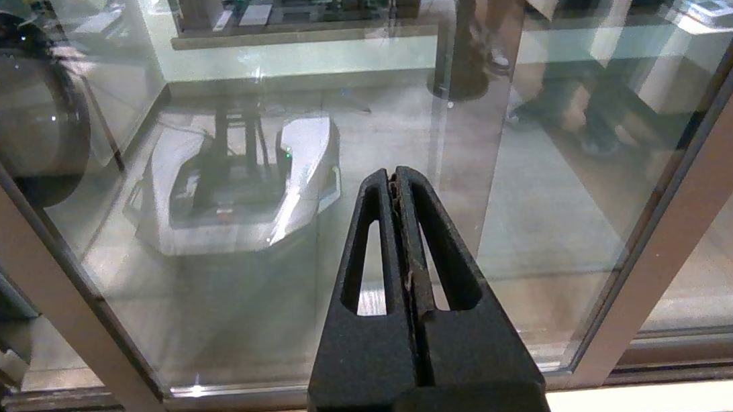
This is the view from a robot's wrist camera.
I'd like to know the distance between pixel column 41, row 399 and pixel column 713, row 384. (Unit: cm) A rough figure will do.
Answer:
About 152 cm.
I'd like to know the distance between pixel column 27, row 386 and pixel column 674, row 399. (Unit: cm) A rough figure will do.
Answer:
About 148 cm.
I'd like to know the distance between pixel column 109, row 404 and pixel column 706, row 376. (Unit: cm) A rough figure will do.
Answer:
About 135 cm.
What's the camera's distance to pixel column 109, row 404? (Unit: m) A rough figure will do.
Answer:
Close to 0.96 m.
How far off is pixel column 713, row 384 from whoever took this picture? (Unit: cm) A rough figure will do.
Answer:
The camera is 98 cm from pixel column 713, row 384.
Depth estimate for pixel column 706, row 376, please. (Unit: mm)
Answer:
Pixel column 706, row 376 sits about 998 mm away.
